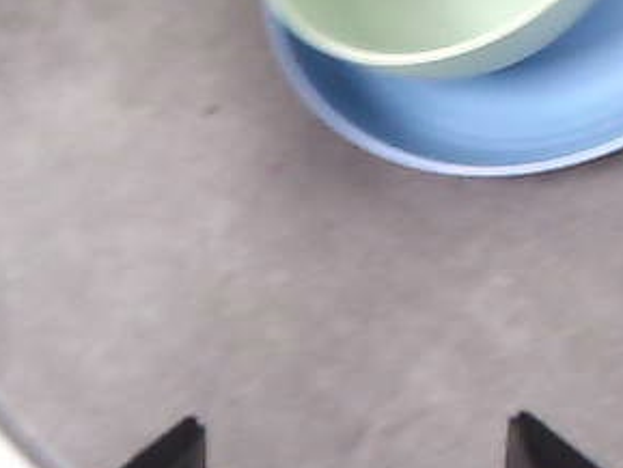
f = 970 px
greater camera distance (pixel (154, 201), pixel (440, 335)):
Pixel (154, 201).
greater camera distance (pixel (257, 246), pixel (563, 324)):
Pixel (257, 246).
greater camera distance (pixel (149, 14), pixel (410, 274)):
Pixel (149, 14).
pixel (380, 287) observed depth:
14in.
